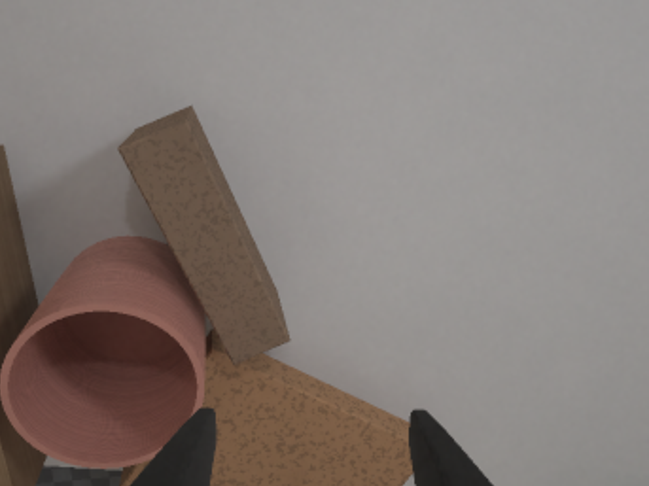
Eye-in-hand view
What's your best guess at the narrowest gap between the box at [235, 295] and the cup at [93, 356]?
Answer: ~0.4cm.
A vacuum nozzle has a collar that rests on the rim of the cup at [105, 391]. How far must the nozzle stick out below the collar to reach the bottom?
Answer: ~6.0cm.
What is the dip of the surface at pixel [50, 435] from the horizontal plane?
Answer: ~89 deg.
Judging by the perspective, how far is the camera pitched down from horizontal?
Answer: ~67 deg.
